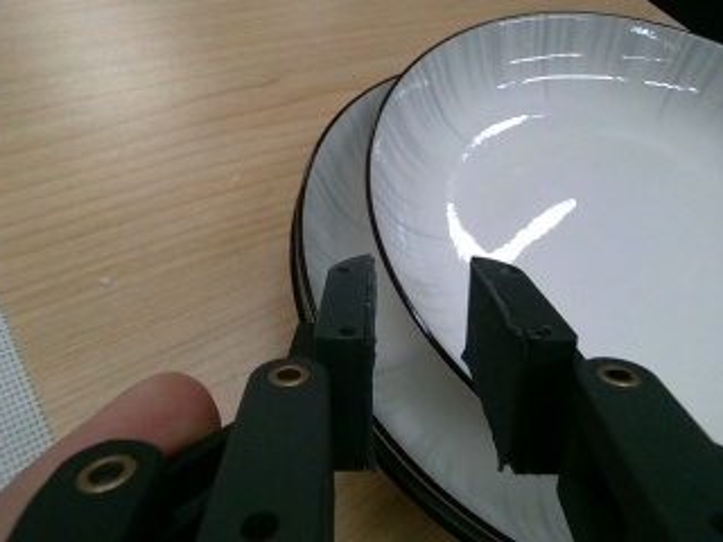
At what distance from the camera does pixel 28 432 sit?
0.405 ft

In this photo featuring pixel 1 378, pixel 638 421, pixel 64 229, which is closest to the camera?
pixel 638 421

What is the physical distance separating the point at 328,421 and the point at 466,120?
0.149m

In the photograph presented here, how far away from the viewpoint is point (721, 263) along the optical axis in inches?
6.89

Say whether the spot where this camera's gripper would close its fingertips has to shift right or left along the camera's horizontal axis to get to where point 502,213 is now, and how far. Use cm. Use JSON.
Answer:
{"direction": "right", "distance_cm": 3.7}

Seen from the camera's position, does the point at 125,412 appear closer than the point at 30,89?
Yes

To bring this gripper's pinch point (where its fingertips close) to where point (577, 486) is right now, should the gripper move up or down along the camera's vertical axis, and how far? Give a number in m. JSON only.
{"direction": "down", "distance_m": 0.023}

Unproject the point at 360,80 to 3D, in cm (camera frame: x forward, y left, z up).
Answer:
(23.7, 0.0, 9.2)

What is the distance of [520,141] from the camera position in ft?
0.619

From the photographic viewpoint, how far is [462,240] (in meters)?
0.168

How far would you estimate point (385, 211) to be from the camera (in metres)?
0.148

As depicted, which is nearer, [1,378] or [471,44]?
[1,378]

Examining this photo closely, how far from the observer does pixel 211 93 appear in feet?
0.685

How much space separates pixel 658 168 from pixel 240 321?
17.0cm

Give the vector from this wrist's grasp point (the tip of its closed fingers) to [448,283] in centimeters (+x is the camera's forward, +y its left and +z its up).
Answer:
(4.0, -1.3, 0.4)

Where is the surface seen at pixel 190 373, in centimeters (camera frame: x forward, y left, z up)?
(14.0, 4.8, -2.9)

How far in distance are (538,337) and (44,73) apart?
213 millimetres

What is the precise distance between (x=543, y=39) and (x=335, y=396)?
0.552 feet

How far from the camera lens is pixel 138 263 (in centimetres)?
15.7

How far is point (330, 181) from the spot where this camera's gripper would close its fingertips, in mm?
42

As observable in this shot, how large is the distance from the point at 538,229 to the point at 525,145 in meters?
0.036

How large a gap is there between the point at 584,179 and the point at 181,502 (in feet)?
0.584

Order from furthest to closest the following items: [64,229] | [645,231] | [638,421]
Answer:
1. [645,231]
2. [64,229]
3. [638,421]

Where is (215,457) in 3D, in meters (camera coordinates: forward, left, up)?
(0.066, 0.019, -0.025)

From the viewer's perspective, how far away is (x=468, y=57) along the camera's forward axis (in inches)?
6.83

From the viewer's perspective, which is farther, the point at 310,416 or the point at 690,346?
the point at 690,346

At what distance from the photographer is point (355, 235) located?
0.417 feet
